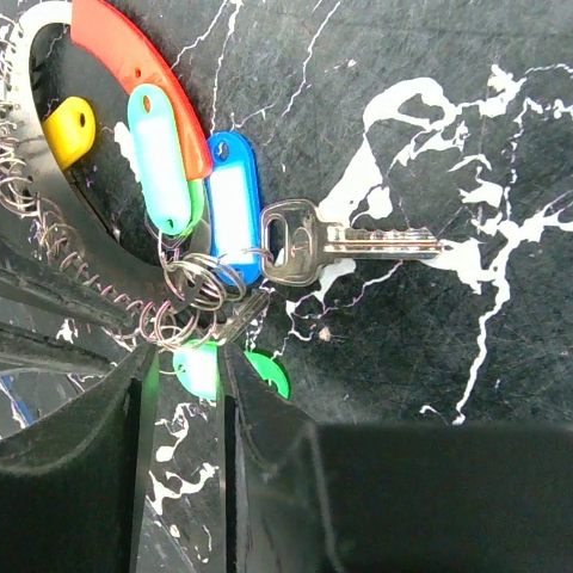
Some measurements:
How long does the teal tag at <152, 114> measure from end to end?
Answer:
1.9 inches
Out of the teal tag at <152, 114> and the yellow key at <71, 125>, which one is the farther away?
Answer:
the yellow key
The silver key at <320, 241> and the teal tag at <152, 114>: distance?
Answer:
2.7 inches
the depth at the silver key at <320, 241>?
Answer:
5.7 inches
